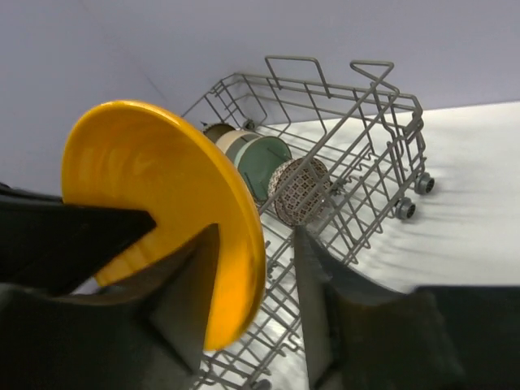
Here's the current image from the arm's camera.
The distance from the camera to the bowl at column 154, row 187 is 18.2 centimeters.
In the left-right direction, the bowl at column 154, row 187 is displaced from the claw by 5.8 centimeters to the left.
